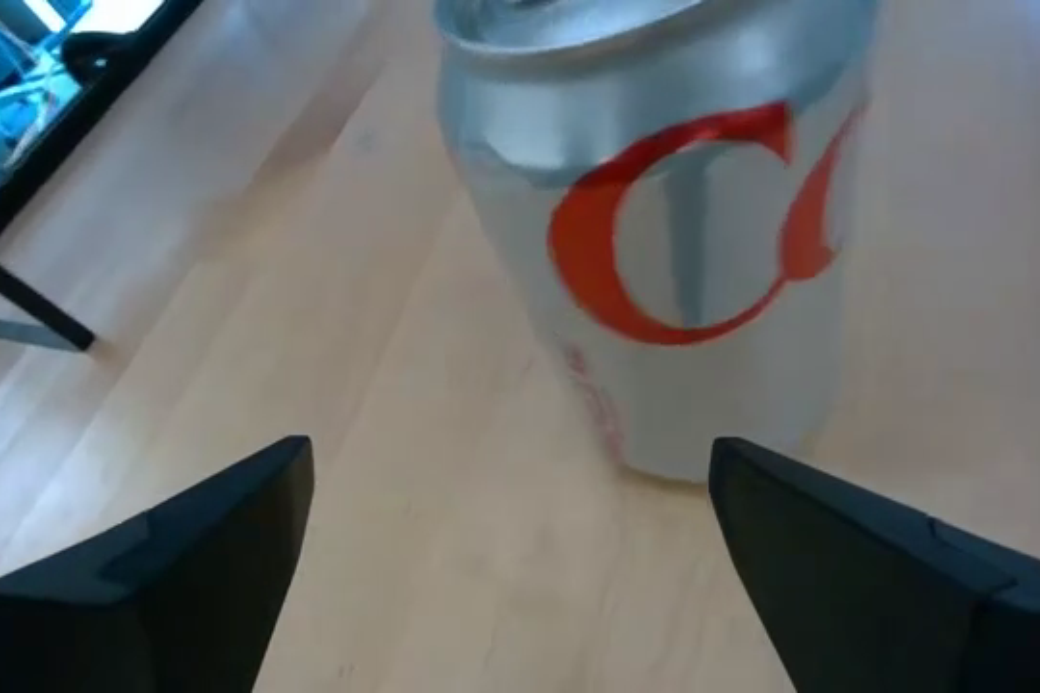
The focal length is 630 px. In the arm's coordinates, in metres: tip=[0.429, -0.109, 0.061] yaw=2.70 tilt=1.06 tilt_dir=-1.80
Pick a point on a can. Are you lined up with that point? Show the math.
Can: at (675, 251)
Where the gripper would land, going straight down: (583, 583)
Offset right in the picture ≈ 0.034 m
Offset up in the picture ≈ 0.021 m
Picture right, in the arm's axes = (cos(yaw), sin(yaw)) = (cos(2.70), sin(2.70)) = (-0.904, 0.427)
Picture up, in the arm's axes = (-sin(yaw), cos(yaw)) = (-0.427, -0.904)
Move = offset right × picture right + offset up × picture up = 0.034 × (-0.904, 0.427) + 0.021 × (-0.427, -0.904) = (-0.040, -0.004) m
Target = tip + move = (0.429, -0.109) + (-0.040, -0.004) = (0.389, -0.113) m
Length of the move = √((-0.040)² + (-0.004)²) = 0.040 m
Lined up (within 0.02 m)? 0.040 ≥ 0.02, so no
